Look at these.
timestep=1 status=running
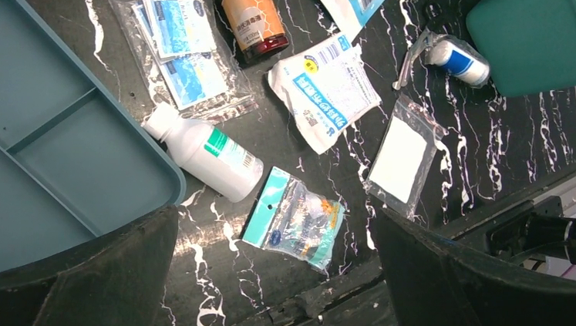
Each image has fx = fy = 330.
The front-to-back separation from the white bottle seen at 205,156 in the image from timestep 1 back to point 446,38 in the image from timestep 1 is 6.5 inches.
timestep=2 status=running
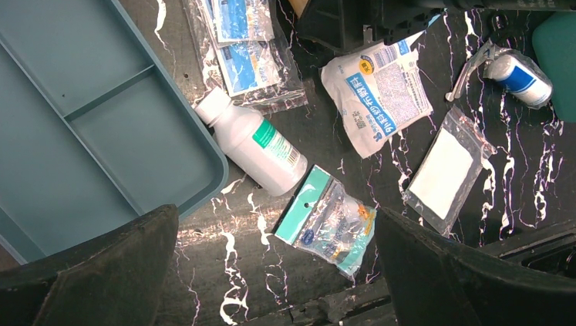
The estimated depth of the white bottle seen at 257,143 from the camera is 10.3 inches.
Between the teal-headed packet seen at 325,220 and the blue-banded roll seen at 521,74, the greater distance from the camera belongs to the blue-banded roll.
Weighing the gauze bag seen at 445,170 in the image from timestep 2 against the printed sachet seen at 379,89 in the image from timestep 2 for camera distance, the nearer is the printed sachet.
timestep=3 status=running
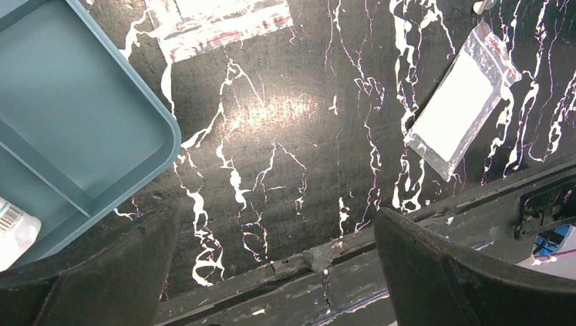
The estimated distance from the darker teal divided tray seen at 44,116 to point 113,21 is 2.8 inches.
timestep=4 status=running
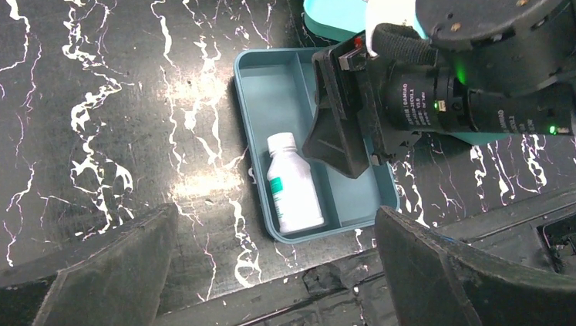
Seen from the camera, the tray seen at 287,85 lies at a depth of 15.9 inches.
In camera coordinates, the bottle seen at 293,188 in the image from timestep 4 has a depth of 13.0 inches.
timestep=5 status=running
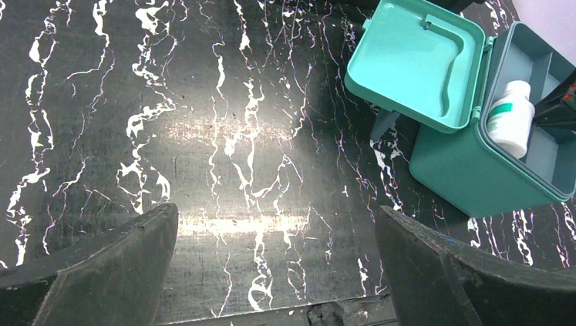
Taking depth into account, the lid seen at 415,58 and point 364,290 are 12.5 inches apart.
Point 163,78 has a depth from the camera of 15.4 inches.
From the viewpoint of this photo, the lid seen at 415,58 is 18.5 inches away.
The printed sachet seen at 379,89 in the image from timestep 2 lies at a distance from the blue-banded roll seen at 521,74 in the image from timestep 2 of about 7.9 inches.
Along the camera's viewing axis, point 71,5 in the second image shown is 9.7 inches out.
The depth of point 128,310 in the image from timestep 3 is 3.9 inches.
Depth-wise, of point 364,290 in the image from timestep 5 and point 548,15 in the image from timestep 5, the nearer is point 364,290 in the image from timestep 5.
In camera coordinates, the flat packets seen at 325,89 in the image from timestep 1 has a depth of 13.7 inches.
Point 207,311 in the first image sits 11.9 inches from the camera.
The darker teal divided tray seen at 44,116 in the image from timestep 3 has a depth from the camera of 7.7 inches.
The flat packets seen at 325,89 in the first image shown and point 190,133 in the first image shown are 6.1 inches apart.
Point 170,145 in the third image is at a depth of 8.2 inches.
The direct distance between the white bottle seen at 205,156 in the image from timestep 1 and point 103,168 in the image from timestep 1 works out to 3.3 inches.
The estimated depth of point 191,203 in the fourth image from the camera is 13.1 inches.
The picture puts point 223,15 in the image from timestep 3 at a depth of 8.6 inches.
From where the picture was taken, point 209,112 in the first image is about 12.1 inches away.
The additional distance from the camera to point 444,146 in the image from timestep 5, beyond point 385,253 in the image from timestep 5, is 11.6 inches.
